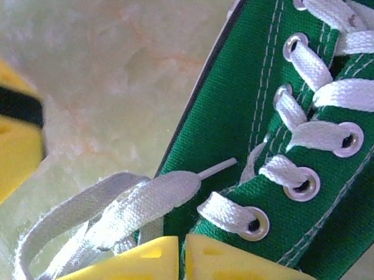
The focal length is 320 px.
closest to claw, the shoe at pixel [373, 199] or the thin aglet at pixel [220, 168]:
The thin aglet.
